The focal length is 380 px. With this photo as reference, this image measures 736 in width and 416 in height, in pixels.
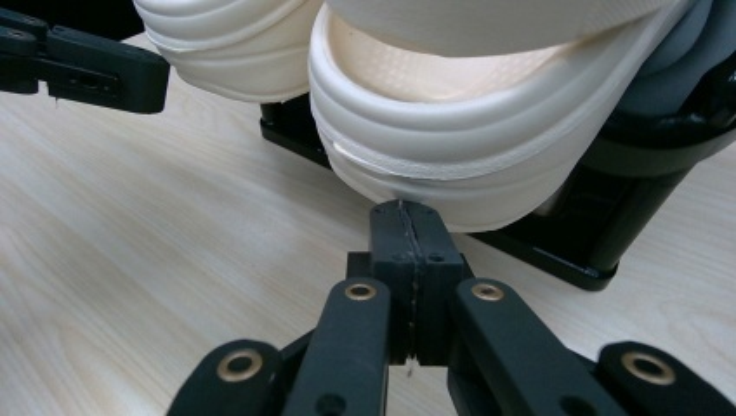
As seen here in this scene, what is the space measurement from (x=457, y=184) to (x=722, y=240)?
0.244 metres

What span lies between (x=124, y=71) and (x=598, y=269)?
0.806 ft

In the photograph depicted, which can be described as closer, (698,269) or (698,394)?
(698,394)

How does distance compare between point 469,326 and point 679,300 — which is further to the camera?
point 679,300

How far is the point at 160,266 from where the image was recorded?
22.7 centimetres

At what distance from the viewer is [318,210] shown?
25.7 centimetres

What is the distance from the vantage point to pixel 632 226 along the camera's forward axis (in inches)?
7.08

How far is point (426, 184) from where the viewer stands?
102 millimetres

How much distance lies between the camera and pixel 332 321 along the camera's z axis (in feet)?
0.208

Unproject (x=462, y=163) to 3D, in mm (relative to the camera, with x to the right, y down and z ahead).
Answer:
(23, -11, 92)

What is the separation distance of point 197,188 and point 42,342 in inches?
4.86

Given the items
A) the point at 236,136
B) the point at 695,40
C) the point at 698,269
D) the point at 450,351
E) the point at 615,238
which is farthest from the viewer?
the point at 236,136

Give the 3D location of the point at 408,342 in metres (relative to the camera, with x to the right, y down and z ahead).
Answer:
(0.009, 0.029, 0.082)

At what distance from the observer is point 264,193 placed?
269 mm

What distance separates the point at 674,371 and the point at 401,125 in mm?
67

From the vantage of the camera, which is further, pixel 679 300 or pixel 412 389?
pixel 679 300

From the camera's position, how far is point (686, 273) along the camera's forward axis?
21.8 cm

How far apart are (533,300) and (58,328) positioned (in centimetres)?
25.7

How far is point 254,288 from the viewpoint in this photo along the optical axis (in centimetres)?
21.6

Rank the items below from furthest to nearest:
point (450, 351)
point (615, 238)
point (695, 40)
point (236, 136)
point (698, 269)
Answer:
point (236, 136) > point (698, 269) > point (615, 238) > point (695, 40) > point (450, 351)

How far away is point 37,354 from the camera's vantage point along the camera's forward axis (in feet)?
0.625

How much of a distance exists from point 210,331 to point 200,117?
8.30 inches

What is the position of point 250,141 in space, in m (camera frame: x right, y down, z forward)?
(-0.096, -0.055, 0.310)
